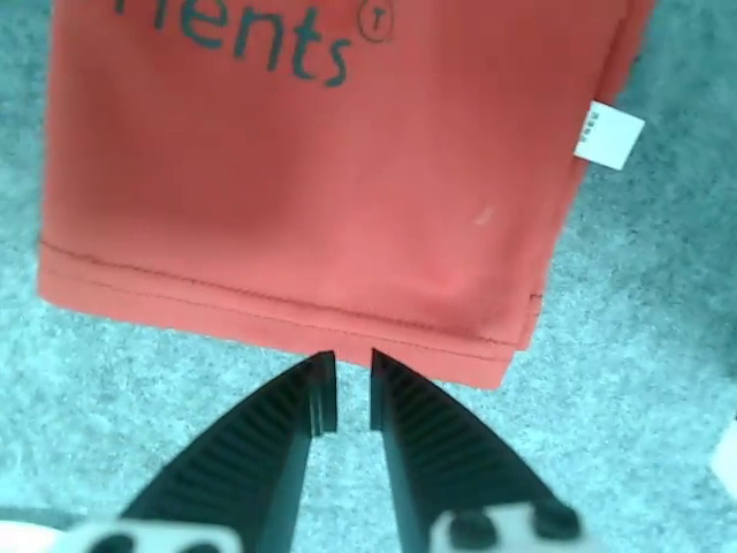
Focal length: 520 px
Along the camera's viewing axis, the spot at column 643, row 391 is 0.196 m out.
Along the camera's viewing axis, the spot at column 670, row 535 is 0.229 m out.
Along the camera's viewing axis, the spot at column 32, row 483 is 0.186 m out.
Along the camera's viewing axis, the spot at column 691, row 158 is 0.162 m out.
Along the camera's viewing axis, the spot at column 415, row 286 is 0.159 m out.
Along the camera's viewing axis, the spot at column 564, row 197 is 0.158 m out.
